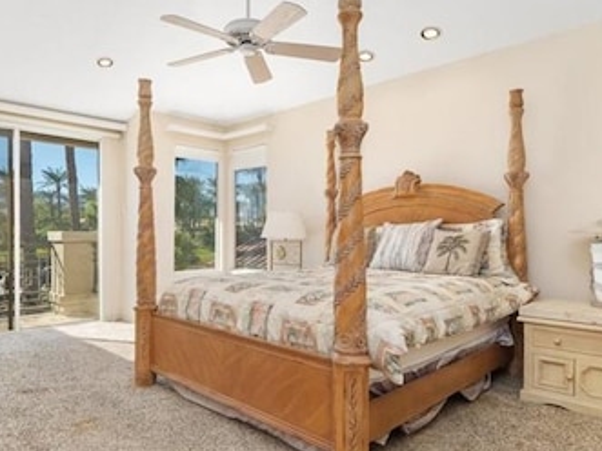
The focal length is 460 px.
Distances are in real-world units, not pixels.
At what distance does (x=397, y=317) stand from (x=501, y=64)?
2532 mm

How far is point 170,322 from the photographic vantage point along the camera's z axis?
2943 millimetres

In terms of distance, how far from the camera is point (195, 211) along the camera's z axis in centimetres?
590

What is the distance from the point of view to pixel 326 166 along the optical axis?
4.78 meters

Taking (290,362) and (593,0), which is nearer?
(290,362)

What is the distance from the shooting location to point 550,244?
347cm

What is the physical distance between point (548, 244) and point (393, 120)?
172 cm

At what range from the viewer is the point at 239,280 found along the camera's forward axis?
2.85 metres

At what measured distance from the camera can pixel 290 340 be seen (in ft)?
7.21

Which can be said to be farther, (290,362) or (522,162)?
(522,162)

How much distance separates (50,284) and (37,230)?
645mm

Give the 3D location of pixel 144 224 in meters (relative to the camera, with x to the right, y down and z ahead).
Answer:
(-1.08, 0.00, 3.12)

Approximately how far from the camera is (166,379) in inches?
119

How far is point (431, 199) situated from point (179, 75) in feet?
8.43

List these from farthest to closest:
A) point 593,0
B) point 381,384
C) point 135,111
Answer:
point 135,111
point 593,0
point 381,384

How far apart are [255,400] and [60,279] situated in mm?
3845

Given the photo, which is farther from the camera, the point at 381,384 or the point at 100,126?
the point at 100,126

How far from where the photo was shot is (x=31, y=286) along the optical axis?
492 cm

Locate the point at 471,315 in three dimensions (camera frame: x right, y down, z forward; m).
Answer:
(0.96, 0.51, 2.66)

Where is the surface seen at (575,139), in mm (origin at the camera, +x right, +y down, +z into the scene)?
(1907, -597, 3366)

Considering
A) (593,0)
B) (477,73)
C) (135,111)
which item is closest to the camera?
(593,0)

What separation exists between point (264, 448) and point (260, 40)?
6.80ft

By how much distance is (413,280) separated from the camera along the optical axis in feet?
9.73
